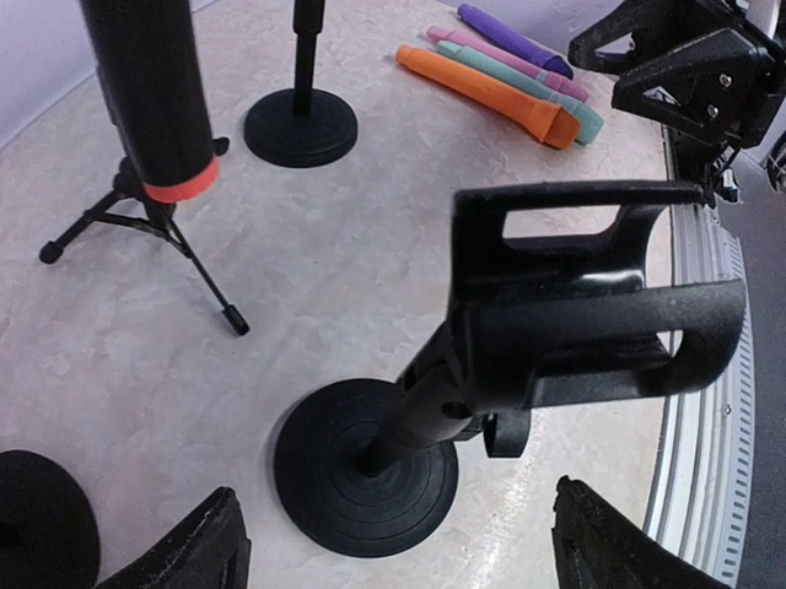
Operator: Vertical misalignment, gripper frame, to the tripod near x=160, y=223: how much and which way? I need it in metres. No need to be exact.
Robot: up 0.01
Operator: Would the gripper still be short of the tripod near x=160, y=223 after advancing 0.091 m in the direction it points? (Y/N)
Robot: Y
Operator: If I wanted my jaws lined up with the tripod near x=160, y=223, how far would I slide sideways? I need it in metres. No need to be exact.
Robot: left 0.17
